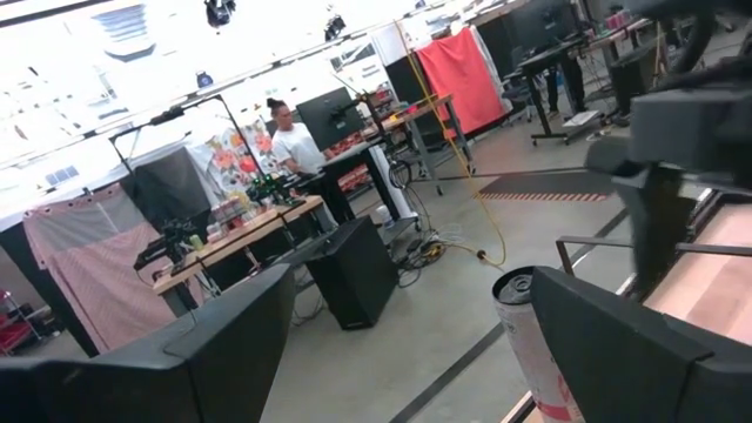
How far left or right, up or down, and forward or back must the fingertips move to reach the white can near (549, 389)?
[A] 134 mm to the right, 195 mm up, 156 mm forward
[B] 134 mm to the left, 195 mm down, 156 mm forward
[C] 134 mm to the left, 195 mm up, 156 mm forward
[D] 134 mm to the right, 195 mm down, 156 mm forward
D

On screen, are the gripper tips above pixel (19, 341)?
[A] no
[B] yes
B

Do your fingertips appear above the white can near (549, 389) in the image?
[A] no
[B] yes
B

